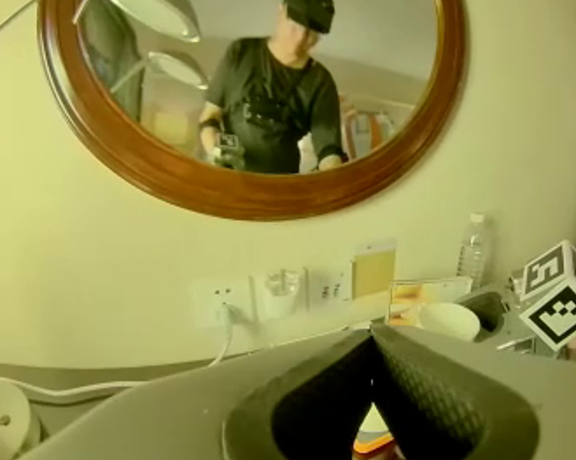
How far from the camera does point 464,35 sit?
0.399 meters

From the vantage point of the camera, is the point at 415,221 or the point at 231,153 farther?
the point at 415,221

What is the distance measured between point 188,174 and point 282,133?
150 millimetres

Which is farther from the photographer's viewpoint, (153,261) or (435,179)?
(435,179)

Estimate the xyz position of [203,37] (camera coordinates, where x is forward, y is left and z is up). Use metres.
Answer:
(0.337, 0.140, 0.272)

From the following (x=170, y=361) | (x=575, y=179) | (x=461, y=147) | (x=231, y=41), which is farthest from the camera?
(x=575, y=179)

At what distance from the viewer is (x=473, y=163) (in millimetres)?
520

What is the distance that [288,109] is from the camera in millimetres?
391

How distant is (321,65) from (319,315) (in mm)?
453

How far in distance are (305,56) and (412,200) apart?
348 mm

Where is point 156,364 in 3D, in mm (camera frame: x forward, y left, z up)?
(446, 234, -232)

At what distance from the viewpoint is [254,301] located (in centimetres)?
46.7

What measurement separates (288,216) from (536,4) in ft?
3.622

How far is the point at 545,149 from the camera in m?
0.597

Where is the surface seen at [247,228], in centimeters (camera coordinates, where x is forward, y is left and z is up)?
(43.6, 6.4, 0.2)

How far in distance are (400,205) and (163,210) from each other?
0.421m

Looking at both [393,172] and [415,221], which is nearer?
[393,172]

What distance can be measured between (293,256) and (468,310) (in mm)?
292

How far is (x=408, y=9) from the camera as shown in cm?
37.8

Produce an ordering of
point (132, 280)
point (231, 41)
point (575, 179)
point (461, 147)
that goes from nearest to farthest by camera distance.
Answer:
point (231, 41)
point (132, 280)
point (461, 147)
point (575, 179)

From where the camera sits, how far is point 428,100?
1.410 feet

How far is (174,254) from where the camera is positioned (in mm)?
419

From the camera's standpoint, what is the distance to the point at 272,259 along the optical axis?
0.459m
